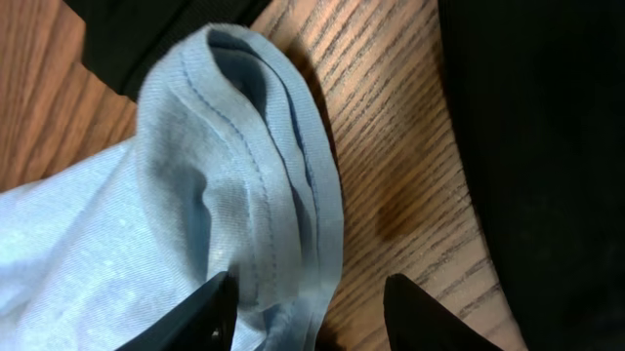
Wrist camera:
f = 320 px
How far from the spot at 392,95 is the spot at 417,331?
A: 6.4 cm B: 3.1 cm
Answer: A
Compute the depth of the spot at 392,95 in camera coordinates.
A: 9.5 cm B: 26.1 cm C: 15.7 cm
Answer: A
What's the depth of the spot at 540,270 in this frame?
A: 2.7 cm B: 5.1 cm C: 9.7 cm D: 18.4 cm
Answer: C
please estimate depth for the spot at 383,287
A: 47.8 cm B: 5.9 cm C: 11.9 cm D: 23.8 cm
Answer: C
